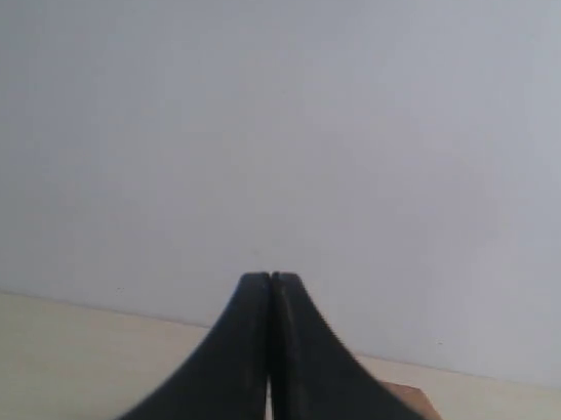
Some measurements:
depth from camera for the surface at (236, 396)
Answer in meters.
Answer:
Estimated at 0.070 meters.
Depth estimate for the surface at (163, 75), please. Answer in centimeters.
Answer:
It's roughly 61.4 centimeters from the lens.
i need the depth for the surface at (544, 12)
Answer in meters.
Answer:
Looks like 0.670 meters.
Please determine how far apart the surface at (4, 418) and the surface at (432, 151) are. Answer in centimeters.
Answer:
They're about 59.6 centimeters apart.
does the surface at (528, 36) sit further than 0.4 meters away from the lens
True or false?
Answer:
True
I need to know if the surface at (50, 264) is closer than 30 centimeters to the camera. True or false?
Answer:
False
